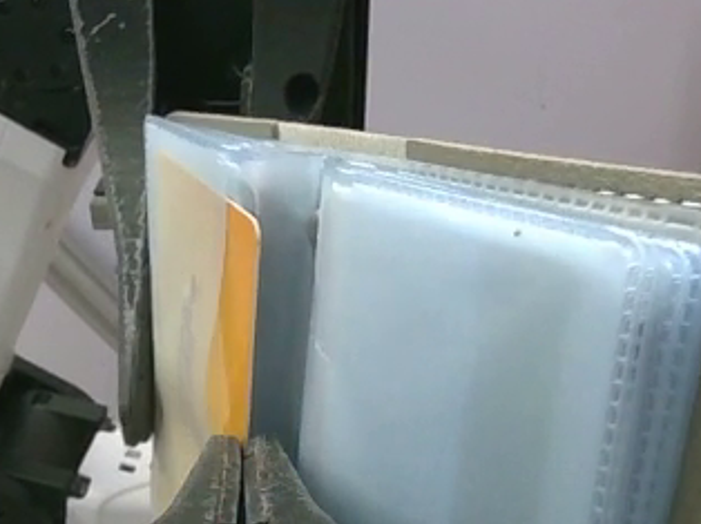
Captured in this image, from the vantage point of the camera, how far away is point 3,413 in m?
0.430

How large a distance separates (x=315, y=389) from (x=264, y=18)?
99 mm

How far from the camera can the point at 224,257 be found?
14.5 cm

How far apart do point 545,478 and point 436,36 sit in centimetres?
54.4

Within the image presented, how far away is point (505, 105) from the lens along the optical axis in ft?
2.099

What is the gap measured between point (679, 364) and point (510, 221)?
25 millimetres

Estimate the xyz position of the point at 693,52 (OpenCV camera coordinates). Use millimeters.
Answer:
(217, -132, 604)

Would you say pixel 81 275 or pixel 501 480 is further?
pixel 81 275

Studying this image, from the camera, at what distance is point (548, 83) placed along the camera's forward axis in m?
0.628

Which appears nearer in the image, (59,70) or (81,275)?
(59,70)

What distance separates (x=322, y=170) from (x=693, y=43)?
0.532 meters

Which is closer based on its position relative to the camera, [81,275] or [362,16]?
[362,16]

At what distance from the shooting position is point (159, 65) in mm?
206

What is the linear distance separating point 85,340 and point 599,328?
2.285 feet

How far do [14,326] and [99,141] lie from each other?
8.56 inches

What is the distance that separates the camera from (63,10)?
28.8cm

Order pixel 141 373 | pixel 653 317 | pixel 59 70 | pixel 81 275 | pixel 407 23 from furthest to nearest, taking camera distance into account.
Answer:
pixel 81 275 > pixel 407 23 > pixel 59 70 > pixel 141 373 > pixel 653 317

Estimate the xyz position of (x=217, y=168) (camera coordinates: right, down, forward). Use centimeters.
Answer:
(-2.2, -1.5, 14.6)

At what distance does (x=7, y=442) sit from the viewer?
0.420 meters

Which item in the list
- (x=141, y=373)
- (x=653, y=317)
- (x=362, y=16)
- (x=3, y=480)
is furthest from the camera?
(x=3, y=480)

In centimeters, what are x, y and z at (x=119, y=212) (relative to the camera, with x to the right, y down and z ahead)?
(-5.2, -1.1, 19.6)

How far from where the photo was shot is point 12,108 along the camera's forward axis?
31.3cm

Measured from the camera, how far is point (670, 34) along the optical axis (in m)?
0.602
